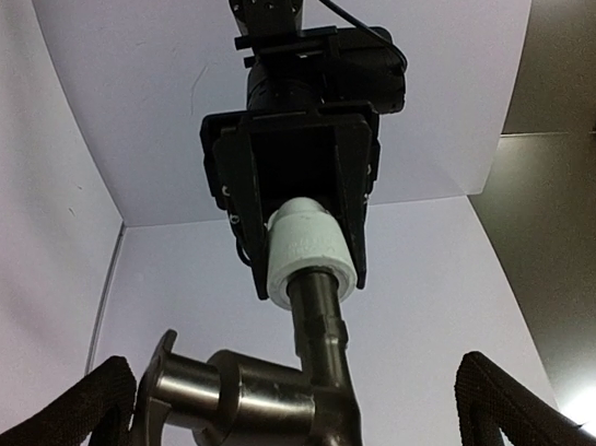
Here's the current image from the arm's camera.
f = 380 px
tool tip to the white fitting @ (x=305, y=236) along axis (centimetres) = 6.5
